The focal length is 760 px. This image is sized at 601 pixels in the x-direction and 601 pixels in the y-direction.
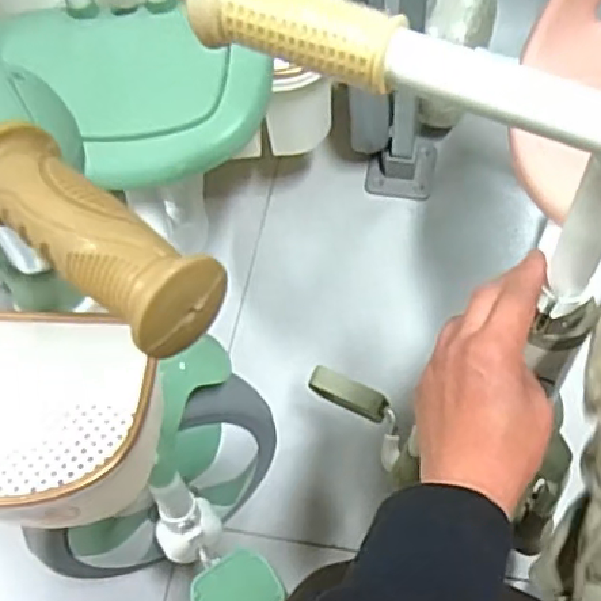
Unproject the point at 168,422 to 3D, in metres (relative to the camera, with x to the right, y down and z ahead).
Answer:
(-0.092, 0.086, 0.542)

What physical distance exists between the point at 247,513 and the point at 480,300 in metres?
0.435

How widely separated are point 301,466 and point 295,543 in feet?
0.257

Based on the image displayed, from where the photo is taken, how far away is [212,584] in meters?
0.559

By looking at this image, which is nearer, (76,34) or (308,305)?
(76,34)

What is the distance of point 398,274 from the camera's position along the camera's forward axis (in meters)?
0.883

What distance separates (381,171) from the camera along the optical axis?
92.6 centimetres

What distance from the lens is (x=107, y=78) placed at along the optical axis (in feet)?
2.047

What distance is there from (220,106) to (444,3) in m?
0.360

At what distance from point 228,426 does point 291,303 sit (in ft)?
0.832

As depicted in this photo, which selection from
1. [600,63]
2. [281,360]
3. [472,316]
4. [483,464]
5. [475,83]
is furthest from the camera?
[281,360]

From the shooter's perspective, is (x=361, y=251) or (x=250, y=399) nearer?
(x=250, y=399)

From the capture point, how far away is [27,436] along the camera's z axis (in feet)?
1.660

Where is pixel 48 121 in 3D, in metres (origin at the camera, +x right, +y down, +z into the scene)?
(-0.119, -0.084, 0.381)

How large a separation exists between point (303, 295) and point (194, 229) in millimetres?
143

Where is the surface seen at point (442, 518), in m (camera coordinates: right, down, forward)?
(0.063, 0.096, 0.327)

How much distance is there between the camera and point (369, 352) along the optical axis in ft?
2.781

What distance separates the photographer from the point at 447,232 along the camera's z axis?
914 mm

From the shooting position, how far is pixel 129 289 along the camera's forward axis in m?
0.222

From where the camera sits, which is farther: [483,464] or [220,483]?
[220,483]

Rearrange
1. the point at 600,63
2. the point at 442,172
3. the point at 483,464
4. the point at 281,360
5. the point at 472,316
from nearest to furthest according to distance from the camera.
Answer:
1. the point at 483,464
2. the point at 472,316
3. the point at 600,63
4. the point at 281,360
5. the point at 442,172

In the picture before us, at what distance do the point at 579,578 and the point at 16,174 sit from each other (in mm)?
367

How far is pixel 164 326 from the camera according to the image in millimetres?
220
